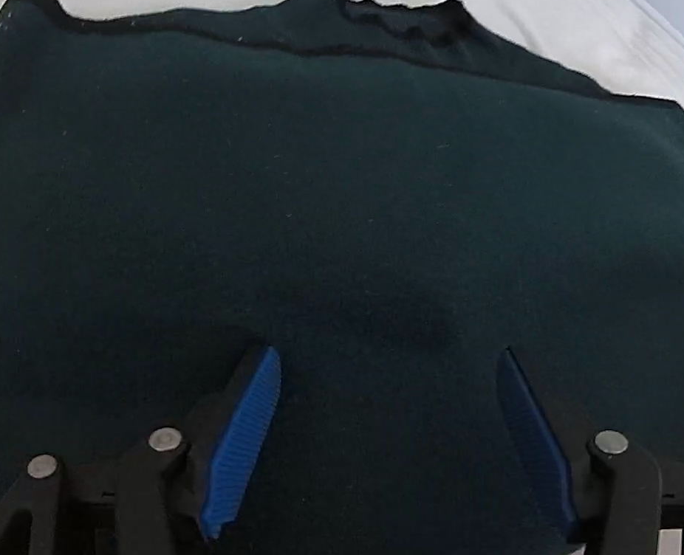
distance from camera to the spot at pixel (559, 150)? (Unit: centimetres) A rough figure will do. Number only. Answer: 18
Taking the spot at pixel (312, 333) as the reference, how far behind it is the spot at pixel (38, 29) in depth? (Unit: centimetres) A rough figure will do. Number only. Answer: 3
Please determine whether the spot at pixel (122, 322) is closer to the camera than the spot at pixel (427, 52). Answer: yes
